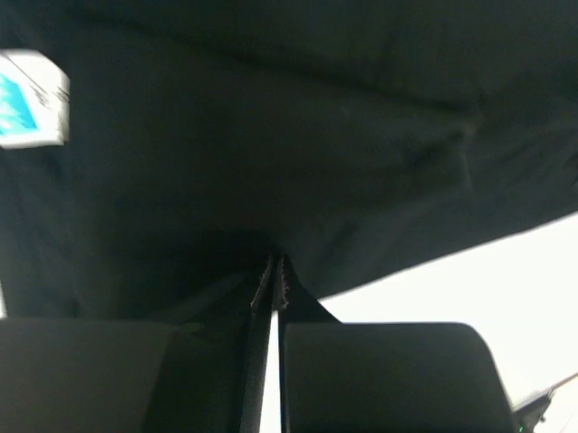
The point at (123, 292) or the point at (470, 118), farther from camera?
point at (470, 118)
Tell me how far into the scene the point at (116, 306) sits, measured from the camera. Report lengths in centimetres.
14.6
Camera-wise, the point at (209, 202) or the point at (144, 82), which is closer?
point at (144, 82)
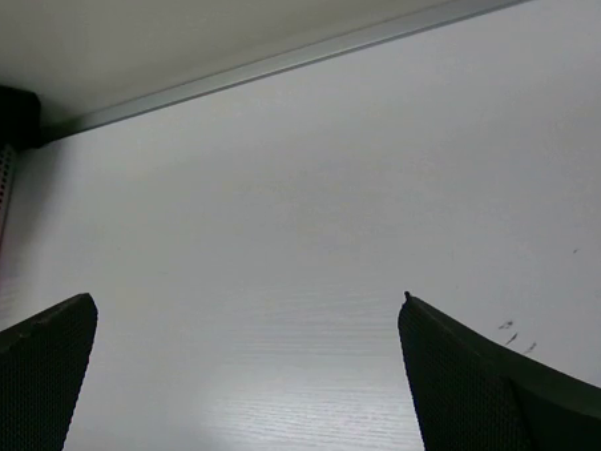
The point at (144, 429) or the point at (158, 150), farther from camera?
point at (158, 150)
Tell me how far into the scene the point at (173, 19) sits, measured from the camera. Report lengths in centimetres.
55.2
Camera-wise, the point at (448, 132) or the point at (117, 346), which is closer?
point at (448, 132)
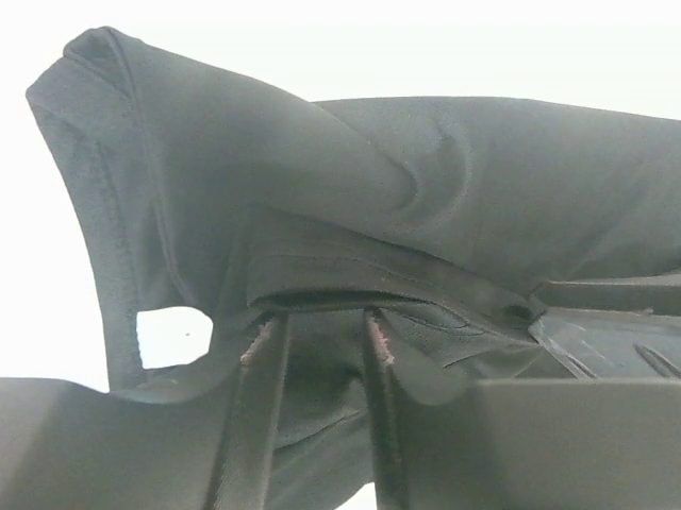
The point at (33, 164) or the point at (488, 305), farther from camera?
point at (488, 305)
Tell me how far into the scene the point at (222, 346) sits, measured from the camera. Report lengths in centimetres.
10.0
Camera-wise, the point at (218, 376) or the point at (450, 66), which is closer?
point at (218, 376)
